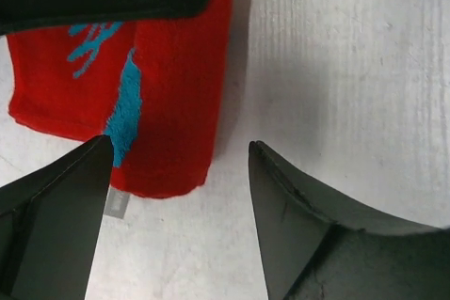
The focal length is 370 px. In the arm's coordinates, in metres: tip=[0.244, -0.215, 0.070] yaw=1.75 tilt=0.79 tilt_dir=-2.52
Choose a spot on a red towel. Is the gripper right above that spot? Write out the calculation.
Red towel: at (139, 82)
Where the gripper would land: (203, 132)
Gap right in the image ≈ -0.026 m
Gap up in the image ≈ 0.024 m
Image right, in the arm's axes = (cos(yaw), sin(yaw)) = (cos(1.75), sin(1.75)) = (-0.178, 0.984)
Image up, in the arm's axes = (-sin(yaw), cos(yaw)) = (-0.984, -0.178)
Move = gap right × image right + gap up × image up = -0.026 × (-0.178, 0.984) + 0.024 × (-0.984, -0.178) = (-0.019, -0.030) m
Target = tip + move = (0.244, -0.215) + (-0.019, -0.030) = (0.225, -0.245) m
Length of the move = √((-0.019)² + (-0.030)²) = 0.036 m
Lined up (within 0.02 m)? 0.036 ≥ 0.02, so no
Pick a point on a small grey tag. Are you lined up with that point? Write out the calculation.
Small grey tag: at (116, 203)
Where the gripper would land: (203, 132)
Gap right in the image ≈ -0.075 m
Gap up in the image ≈ -0.064 m
Image right, in the arm's axes = (cos(yaw), sin(yaw)) = (cos(1.75), sin(1.75)) = (-0.178, 0.984)
Image up, in the arm's axes = (-sin(yaw), cos(yaw)) = (-0.984, -0.178)
Move = gap right × image right + gap up × image up = -0.075 × (-0.178, 0.984) + (-0.064) × (-0.984, -0.178) = (0.076, -0.062) m
Target = tip + move = (0.244, -0.215) + (0.076, -0.062) = (0.320, -0.277) m
Length of the move = √(0.076² + (-0.062)²) = 0.098 m
Lined up (within 0.02 m)? 0.098 ≥ 0.02, so no
